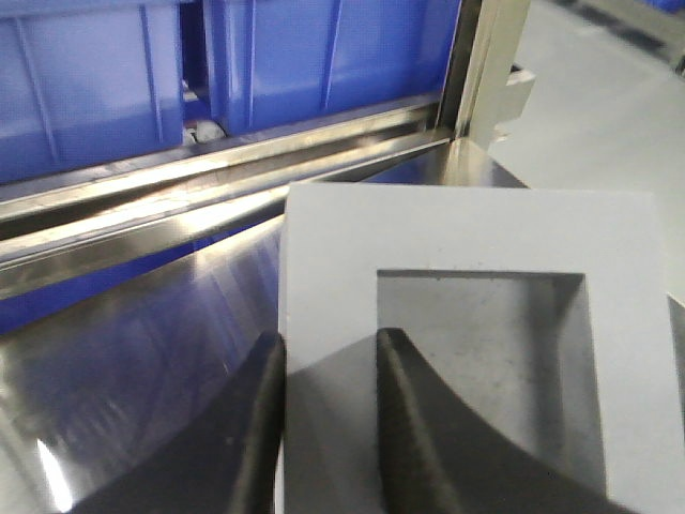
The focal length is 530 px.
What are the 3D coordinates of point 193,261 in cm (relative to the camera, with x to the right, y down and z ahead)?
(-13.3, 2.8, 51.5)

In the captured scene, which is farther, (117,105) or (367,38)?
(367,38)

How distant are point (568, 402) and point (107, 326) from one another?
0.42 m

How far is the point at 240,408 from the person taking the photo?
0.279ft

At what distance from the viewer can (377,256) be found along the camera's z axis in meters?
0.11

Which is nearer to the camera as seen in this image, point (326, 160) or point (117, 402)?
point (117, 402)

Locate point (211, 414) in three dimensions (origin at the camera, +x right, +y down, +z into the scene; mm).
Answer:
(-19, 29, 84)

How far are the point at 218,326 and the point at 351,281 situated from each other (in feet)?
1.22

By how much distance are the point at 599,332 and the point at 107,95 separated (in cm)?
48.7

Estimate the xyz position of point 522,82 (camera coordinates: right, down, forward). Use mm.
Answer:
(272, -212, 756)

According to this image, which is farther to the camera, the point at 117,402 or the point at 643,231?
the point at 117,402

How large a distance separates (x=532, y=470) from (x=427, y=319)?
0.218ft

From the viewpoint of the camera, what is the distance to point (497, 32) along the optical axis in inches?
22.41

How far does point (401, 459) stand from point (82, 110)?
1.623 ft

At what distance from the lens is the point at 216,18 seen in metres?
0.52

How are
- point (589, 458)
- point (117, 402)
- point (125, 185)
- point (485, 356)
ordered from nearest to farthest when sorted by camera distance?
1. point (589, 458)
2. point (485, 356)
3. point (117, 402)
4. point (125, 185)

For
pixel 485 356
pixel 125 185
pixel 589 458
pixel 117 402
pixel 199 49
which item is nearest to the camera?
pixel 589 458

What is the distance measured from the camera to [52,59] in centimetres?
44.7

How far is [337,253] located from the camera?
113mm

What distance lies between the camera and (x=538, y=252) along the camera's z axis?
11.5 cm

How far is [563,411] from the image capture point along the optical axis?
0.12 meters

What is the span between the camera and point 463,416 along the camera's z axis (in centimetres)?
8.1

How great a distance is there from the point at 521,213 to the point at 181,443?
8.3 cm
